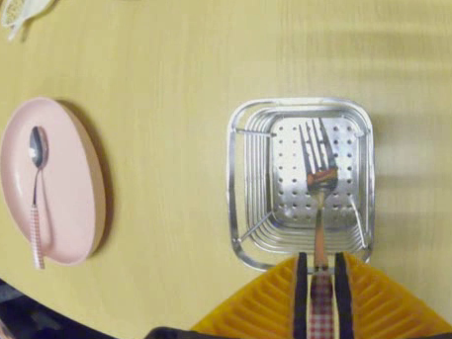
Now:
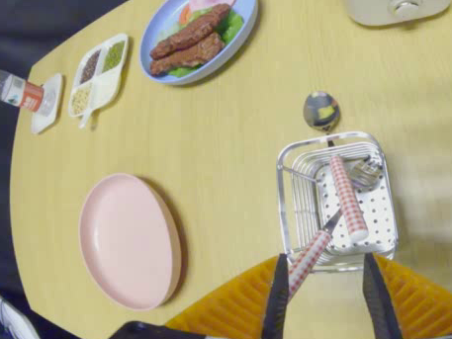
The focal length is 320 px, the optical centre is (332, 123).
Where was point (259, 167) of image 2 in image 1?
[203, 102]
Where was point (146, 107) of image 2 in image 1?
[82, 18]
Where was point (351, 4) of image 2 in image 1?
out of view
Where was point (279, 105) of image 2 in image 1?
[237, 30]
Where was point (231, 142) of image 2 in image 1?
[173, 70]
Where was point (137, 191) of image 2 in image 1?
[61, 119]
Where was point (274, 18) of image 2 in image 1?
out of view
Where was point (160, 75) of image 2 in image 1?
out of view
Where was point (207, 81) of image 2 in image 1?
out of view
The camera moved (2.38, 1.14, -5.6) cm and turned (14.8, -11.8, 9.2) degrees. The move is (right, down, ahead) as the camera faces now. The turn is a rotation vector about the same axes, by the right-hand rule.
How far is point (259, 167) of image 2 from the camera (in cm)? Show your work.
In image 1: (203, 102)
Lens distortion: too large to triangulate
Depth by eye ≈ 33.2 cm
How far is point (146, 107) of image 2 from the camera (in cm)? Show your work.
In image 1: (82, 18)
Lens distortion: too large to triangulate
Depth by eye ≈ 40.3 cm
